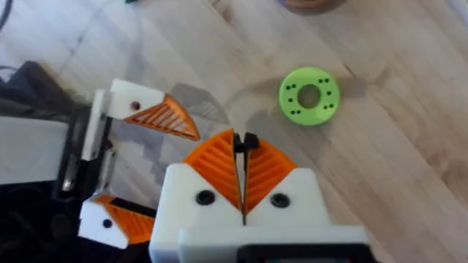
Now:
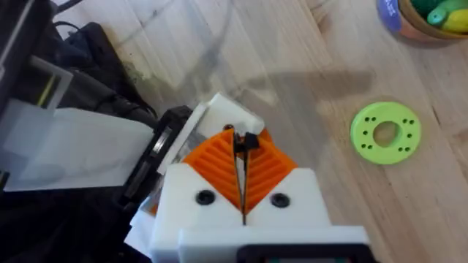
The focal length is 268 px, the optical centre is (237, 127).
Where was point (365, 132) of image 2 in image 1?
[290, 99]
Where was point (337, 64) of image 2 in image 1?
[250, 46]
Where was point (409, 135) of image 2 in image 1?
[328, 93]
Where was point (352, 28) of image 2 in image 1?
[253, 11]
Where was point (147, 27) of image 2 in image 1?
[76, 53]
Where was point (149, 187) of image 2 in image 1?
[78, 184]
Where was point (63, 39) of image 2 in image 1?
[6, 81]
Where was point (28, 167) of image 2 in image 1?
out of view
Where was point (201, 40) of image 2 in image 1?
[127, 54]
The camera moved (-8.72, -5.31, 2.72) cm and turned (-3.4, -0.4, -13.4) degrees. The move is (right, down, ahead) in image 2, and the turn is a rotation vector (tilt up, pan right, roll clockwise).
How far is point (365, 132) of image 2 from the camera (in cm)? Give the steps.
Match in image 1: (290, 99)
Lens distortion: small
Corrected for the turn = (290, 99) rotated by (3.4, 0.4, 13.4) degrees = (299, 96)
Parallax in x = 299 - 365 = -66 px
Pixels from centre = 299 - 237 = 62 px
Depth = (focal length * move right - pixels from centre * move ahead) / parallax = (268 * (-8.72) - 62 * 2.72) / (-66) = (-2336.96 - 168.64) / (-66) = -2505.6 / (-66) = 38.0 cm
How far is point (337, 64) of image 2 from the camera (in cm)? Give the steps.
Match in image 1: (250, 46)
Lens distortion: small
Corrected for the turn = (250, 46) rotated by (3.4, 0.4, 13.4) degrees = (273, 34)
Parallax in x = 273 - 337 = -64 px
Pixels from centre = 273 - 237 = 36 px
Depth = (focal length * move right - pixels from centre * move ahead) / parallax = (268 * (-8.72) - 36 * 2.72) / (-64) = (-2336.96 - 97.92) / (-64) = -2434.88 / (-64) = 38.0 cm
